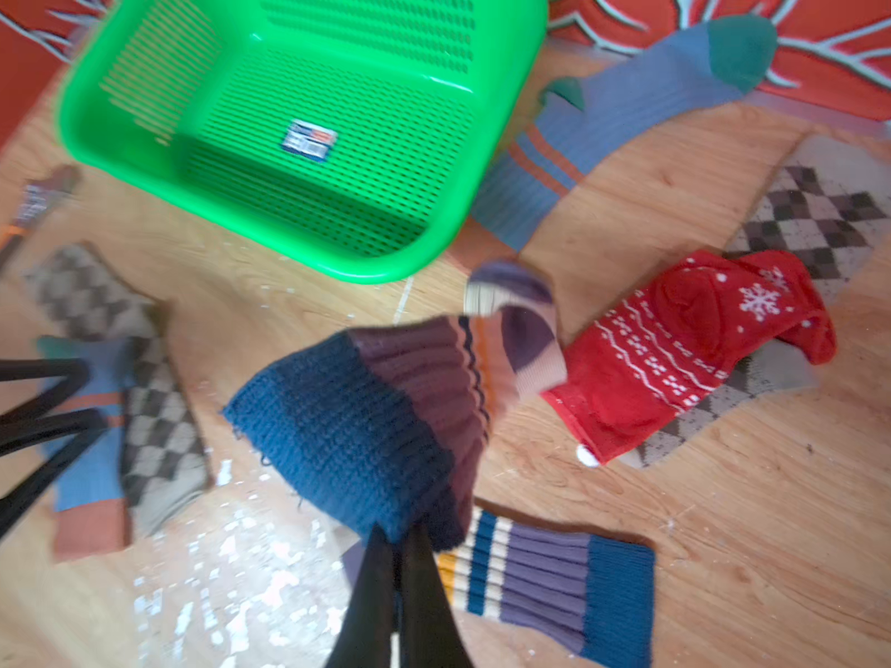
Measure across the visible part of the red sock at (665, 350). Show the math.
Physical span ~ 20.6 cm
Edge pixels: (551, 403), (811, 283)
Apparent span = sqrt((811 - 551)**2 + (403 - 283)**2) = 286 px
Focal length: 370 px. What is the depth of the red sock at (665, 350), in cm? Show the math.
Distance = focal length * physical span / apparent span = 370 * 20.6 / 286 = 26.7 cm
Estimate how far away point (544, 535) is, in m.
0.269
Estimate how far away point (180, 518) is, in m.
0.323
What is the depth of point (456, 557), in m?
0.278
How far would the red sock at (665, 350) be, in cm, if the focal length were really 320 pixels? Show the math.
Distance = focal length * physical span / apparent span = 320 * 20.6 / 286 = 23.0 cm
